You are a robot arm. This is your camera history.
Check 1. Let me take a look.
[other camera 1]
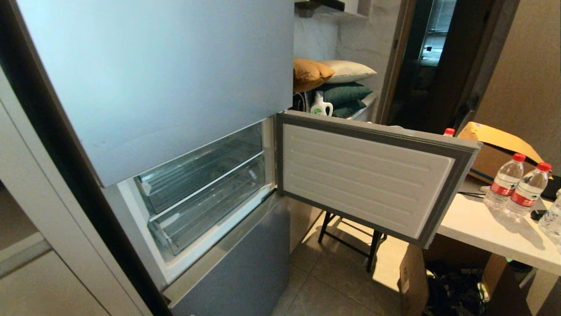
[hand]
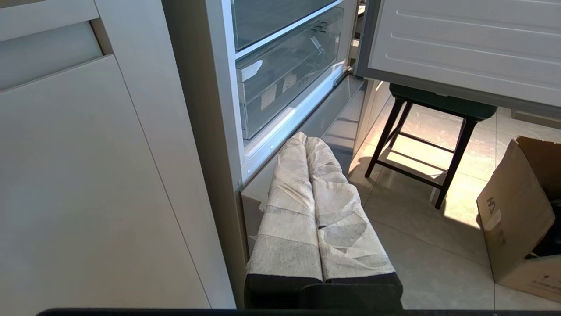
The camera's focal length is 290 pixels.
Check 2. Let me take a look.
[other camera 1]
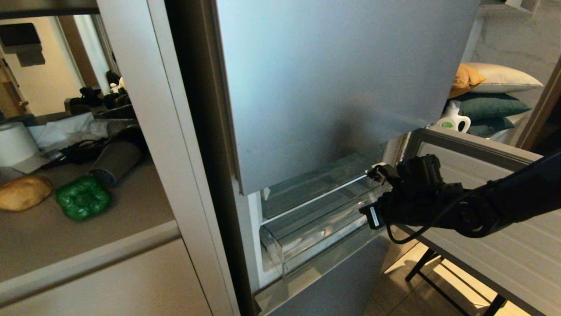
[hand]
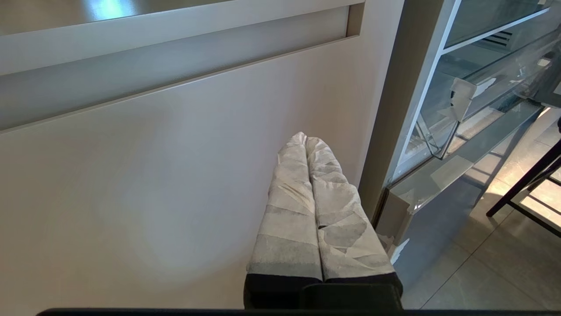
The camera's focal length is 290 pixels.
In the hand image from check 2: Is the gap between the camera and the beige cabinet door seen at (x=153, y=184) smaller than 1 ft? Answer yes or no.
Yes
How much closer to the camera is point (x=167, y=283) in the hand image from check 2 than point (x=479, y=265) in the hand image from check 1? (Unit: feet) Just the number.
3.0
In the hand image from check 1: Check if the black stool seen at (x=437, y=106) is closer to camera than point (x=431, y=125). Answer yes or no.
Yes
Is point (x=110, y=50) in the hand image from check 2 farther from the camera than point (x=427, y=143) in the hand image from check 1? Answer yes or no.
No
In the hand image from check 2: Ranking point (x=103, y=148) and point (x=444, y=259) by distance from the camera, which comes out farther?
point (x=444, y=259)
